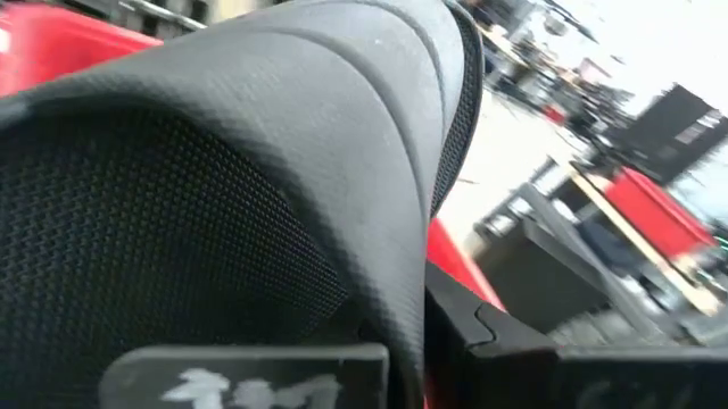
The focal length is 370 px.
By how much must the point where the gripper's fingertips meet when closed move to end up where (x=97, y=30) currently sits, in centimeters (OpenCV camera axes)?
(-27.4, -19.2, 24.8)

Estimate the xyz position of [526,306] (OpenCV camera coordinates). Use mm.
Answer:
(939, 584, 2154)

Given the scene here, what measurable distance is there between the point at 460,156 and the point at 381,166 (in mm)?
74

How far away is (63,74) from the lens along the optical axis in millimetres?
348

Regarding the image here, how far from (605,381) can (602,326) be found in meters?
2.716

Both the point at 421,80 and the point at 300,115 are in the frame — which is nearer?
the point at 300,115

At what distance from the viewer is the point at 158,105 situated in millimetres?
55

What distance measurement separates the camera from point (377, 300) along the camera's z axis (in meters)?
0.062

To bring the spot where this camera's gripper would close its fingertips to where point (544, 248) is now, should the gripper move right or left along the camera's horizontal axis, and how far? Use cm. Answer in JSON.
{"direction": "right", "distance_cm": 96.4}

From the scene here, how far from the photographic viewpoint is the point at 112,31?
1.216 ft

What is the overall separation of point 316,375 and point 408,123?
2.56 inches

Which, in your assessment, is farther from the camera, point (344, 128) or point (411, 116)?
point (411, 116)

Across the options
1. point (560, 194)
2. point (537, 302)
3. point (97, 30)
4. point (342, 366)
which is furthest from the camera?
point (560, 194)

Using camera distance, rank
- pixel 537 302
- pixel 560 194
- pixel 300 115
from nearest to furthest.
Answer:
pixel 300 115, pixel 537 302, pixel 560 194

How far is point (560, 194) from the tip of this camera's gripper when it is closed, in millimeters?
2962

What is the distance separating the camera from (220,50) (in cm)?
6.7

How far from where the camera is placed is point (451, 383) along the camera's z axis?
0.217ft

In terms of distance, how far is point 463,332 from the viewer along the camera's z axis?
6.2cm

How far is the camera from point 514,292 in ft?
7.010

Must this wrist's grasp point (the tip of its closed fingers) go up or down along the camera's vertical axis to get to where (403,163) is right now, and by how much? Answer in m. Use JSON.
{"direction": "up", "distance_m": 0.028}

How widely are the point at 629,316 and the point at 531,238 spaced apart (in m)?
0.811

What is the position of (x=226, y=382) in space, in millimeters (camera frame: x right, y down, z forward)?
(-13, 17, 35)

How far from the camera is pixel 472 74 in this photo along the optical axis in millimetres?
140

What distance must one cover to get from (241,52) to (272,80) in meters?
0.010

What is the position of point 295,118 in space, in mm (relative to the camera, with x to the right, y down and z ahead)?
(-12, -15, 62)

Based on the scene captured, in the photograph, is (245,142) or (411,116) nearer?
(245,142)
